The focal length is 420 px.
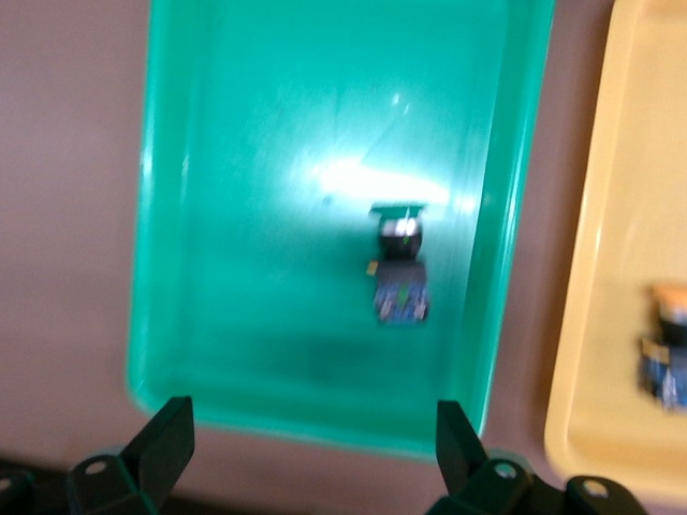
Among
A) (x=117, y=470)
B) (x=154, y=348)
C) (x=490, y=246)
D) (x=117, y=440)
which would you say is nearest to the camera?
(x=117, y=470)

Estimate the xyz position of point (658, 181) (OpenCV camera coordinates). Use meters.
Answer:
(0.210, -0.052, 0.276)

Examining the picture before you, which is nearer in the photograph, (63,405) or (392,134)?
(392,134)

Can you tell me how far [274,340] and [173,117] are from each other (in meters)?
0.17

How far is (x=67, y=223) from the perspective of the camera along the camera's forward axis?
12.16 inches

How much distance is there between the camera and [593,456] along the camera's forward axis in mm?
283

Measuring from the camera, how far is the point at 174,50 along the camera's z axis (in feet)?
0.91

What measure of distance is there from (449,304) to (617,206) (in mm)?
131

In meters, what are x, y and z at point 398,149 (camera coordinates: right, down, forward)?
(0.036, -0.076, 0.287)

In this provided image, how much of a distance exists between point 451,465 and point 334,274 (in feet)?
0.60

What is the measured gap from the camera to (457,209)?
0.29m

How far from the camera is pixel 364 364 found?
12.01 inches

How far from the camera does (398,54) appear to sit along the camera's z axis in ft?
0.92

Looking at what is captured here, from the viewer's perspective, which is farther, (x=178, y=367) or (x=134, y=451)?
(x=178, y=367)

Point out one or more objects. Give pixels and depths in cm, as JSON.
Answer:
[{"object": "yellow tray", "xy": [622, 214], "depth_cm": 28.0}, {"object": "green button", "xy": [399, 268], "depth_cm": 26.6}, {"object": "green tray", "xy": [248, 128], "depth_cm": 29.3}]

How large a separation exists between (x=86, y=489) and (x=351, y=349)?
21.7cm

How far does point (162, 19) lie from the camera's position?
268mm

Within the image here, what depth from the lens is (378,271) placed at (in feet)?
0.89
